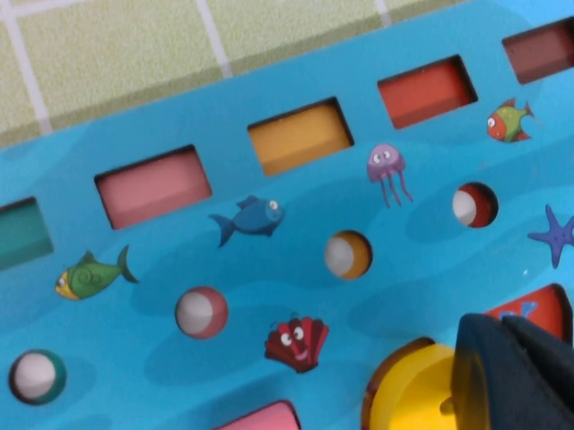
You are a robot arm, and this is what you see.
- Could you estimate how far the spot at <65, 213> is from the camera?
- Looking through the camera, the spot at <65, 213> is about 0.127 m away.
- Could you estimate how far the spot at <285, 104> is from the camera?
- Looking through the camera, the spot at <285, 104> is about 0.138 m away.
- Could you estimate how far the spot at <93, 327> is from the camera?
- Looking through the camera, the spot at <93, 327> is about 0.126 m away.
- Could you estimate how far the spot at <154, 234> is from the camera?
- Looking through the camera, the spot at <154, 234> is about 0.130 m away.
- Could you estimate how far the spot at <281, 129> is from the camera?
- Looking through the camera, the spot at <281, 129> is about 0.141 m away.
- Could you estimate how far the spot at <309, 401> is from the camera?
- Looking through the camera, the spot at <309, 401> is about 0.132 m away.
